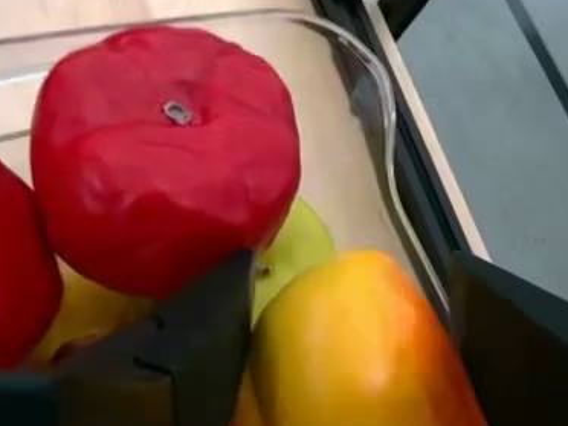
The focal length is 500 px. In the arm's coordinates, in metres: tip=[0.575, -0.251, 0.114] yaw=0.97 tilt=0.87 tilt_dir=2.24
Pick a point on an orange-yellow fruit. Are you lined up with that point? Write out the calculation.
Orange-yellow fruit: pixel (350, 358)
Spot straight below the gripper: (352, 270)
Offset right in the image: about -0.008 m
Offset up in the image: about -0.020 m
Image right, in the arm's axes = (cos(yaw), sin(yaw)) = (cos(0.97), sin(0.97)) = (0.565, 0.825)
Image up, in the arm's axes = (-sin(yaw), cos(yaw)) = (-0.825, 0.565)
Move = offset right * image right + offset up * image up = -0.008 * (0.565, 0.825) + (-0.020) * (-0.825, 0.565) = (0.012, -0.018) m
New position = tip + move = (0.575, -0.251) + (0.012, -0.018) = (0.587, -0.269) m
Distance to move = sqrt(0.012^2 + (-0.018)^2) = 0.022 m
Lined up (within 0.02 m)? 0.022 >= 0.02, so no
